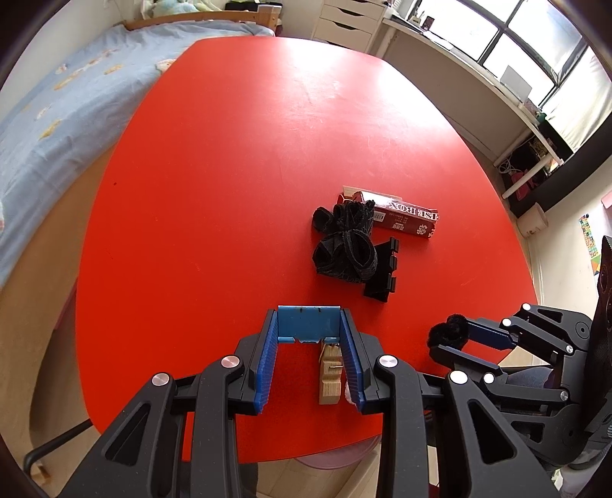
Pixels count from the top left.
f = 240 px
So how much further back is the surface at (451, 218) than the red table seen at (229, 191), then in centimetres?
Depth-wise, the surface at (451, 218) exceeds the red table seen at (229, 191) by 5.3 centimetres.
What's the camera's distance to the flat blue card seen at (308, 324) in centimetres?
From the viewpoint of this photo, the flat blue card seen at (308, 324) is 11.6 centimetres away.
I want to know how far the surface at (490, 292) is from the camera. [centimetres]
The surface at (490, 292) lies at roughly 19.7 centimetres from the camera.
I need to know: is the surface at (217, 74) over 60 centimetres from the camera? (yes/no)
No.
